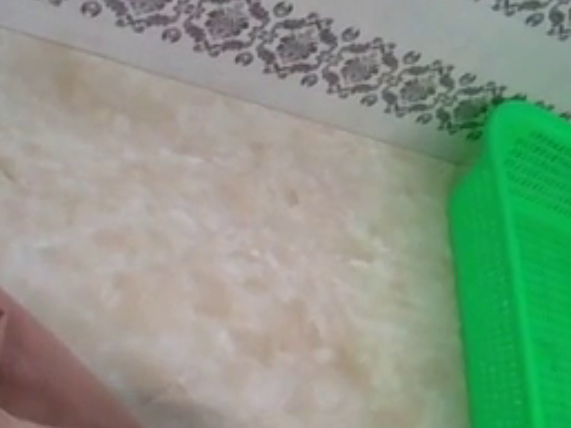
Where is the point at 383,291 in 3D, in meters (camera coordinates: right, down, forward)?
(0.078, 0.062, 0.688)

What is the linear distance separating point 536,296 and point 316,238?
237 millimetres

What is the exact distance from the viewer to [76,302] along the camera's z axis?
0.54 m

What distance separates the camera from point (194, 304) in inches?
23.12

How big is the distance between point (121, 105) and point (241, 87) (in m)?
0.10

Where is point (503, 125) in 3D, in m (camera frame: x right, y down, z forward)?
(0.179, -0.072, 0.718)

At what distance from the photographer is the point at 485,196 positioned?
701 mm

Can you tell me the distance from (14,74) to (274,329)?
246 millimetres

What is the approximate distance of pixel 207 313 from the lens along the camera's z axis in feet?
1.94

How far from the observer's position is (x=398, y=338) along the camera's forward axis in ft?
2.21

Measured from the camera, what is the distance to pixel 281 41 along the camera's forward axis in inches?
25.92

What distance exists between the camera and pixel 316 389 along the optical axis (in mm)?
606

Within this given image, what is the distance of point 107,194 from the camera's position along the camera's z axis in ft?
1.95

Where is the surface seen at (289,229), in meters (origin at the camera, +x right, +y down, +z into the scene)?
(0.004, 0.013, 0.667)

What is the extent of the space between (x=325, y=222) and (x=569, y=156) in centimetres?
25.2

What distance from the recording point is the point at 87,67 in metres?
0.64

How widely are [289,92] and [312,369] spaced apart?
0.748 ft

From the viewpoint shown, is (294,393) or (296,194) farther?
(296,194)

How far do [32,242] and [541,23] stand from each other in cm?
40.7

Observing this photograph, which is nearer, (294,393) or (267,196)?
(294,393)

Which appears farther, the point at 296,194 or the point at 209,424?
the point at 296,194
